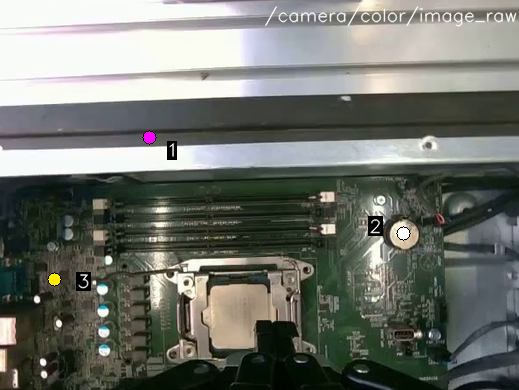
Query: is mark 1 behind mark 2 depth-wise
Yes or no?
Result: no
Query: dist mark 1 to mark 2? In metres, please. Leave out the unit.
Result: 0.199
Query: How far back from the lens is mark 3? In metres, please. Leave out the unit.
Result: 0.238
